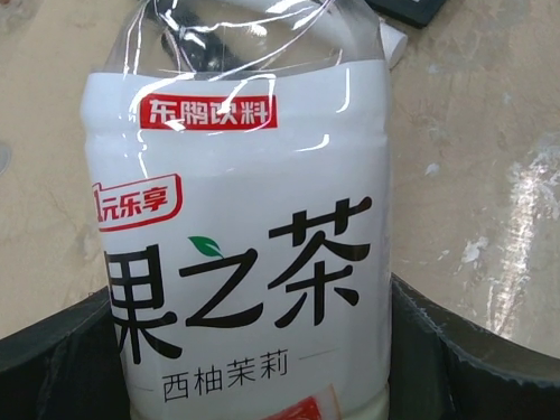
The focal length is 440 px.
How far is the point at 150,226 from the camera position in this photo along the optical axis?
0.286ft

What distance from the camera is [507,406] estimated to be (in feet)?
0.190

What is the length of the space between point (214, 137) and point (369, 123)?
0.031m

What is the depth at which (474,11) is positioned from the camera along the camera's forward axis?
0.314 m

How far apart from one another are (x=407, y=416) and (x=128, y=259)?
75mm

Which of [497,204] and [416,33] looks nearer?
[497,204]

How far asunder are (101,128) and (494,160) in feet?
0.871

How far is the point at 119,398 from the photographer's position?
109mm

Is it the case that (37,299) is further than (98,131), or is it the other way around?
(37,299)

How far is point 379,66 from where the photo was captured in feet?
0.287

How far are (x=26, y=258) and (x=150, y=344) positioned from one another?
31.0 cm

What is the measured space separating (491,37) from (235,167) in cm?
29.6

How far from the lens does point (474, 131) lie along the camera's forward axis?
291 millimetres

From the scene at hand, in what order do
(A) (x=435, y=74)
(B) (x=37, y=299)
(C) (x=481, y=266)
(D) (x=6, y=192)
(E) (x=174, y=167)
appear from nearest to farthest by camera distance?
(E) (x=174, y=167) → (C) (x=481, y=266) → (A) (x=435, y=74) → (B) (x=37, y=299) → (D) (x=6, y=192)

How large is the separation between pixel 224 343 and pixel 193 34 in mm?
65

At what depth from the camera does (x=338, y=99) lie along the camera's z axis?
0.277ft

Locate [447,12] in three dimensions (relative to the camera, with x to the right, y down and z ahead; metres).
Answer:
(0.125, -0.147, 0.319)

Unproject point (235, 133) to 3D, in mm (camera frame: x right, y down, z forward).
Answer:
(-8, -15, 84)

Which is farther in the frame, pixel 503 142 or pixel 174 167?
pixel 503 142

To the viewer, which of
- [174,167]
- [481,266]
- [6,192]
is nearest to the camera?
[174,167]

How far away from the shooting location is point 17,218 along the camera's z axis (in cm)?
36.2

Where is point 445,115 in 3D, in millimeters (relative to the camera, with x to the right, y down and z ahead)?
(114, -65, 298)

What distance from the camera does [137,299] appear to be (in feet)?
0.302
